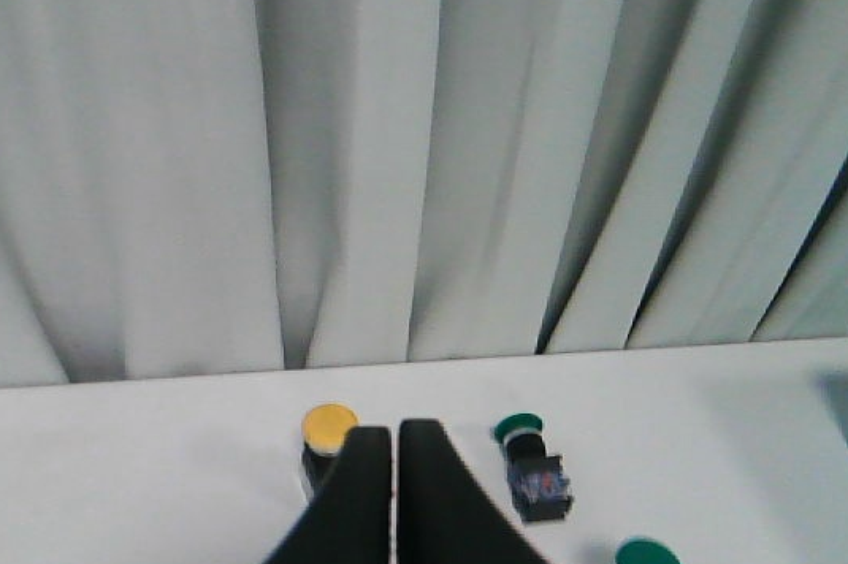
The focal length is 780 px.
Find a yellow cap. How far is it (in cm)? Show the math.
Pixel: (327, 423)
Opposite edges: (311, 449), (341, 404)
Size in pixels = sqrt((341 - 311)^2 + (449 - 404)^2) = 54 px
Actual size: about 3.6 cm
Depth = focal length * actual size / size in pixels = 780 * 3.6 / 54 = 52.0 cm
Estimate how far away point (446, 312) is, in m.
0.645
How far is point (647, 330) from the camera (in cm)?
70.5
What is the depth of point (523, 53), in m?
0.478
